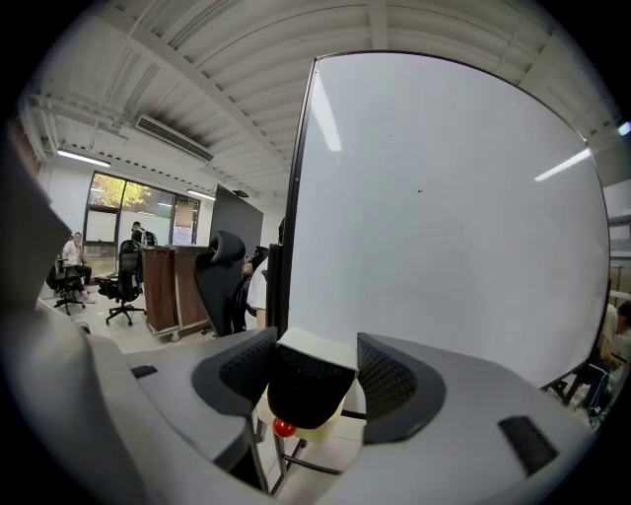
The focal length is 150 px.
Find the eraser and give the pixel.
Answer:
[305,380]

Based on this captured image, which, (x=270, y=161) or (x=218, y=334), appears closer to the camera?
(x=218, y=334)

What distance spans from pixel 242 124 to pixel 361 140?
2.550m

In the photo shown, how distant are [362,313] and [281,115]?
2709 millimetres

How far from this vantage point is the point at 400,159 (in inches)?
7.89

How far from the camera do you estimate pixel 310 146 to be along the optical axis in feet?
0.808

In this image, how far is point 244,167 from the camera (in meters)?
2.975

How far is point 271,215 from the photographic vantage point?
3859mm

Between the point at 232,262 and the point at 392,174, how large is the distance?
93.6 cm

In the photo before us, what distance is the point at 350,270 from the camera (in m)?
0.220

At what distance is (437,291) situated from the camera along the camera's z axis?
181 millimetres

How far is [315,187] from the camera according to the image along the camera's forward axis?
9.47 inches

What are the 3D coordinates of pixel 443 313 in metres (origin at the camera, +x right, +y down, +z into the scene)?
(0.189, 0.093, 0.176)

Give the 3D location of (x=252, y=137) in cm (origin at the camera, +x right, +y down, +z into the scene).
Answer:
(-108.1, -191.5, 203.4)

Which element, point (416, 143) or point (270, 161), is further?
point (270, 161)

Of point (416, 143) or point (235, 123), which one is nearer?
point (416, 143)

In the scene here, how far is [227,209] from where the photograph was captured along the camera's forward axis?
1.411m

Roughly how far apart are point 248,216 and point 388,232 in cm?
199.5
